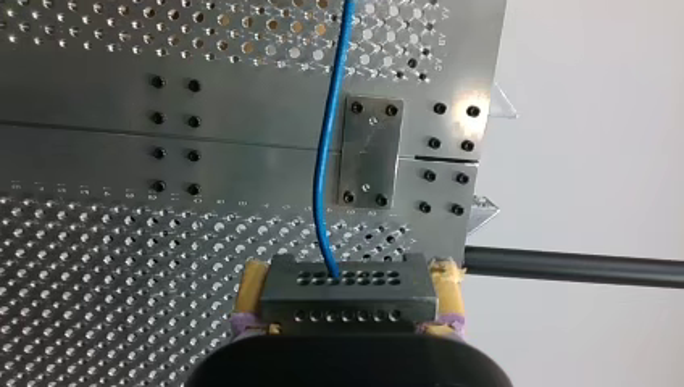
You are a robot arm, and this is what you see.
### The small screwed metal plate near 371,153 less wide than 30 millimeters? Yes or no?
no

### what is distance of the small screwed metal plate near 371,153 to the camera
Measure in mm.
~429 millimeters

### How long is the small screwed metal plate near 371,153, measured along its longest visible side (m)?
~0.097 meters

